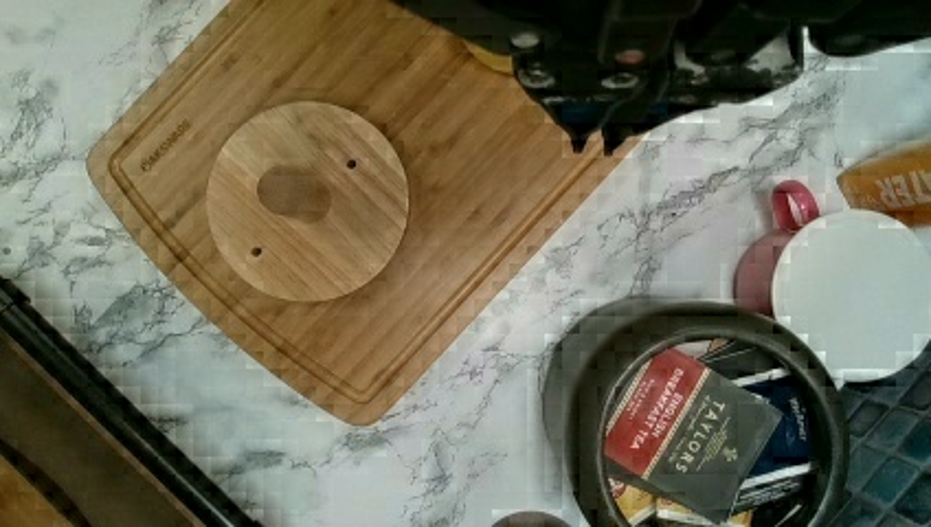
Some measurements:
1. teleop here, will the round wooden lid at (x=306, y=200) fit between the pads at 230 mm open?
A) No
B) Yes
B)
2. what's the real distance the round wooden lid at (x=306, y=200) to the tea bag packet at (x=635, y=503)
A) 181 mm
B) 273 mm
B)
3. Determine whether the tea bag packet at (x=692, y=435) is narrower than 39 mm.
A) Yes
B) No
B)
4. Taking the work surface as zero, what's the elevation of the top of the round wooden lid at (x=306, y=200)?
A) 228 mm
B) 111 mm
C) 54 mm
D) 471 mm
B)
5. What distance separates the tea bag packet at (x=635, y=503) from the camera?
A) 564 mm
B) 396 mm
B)
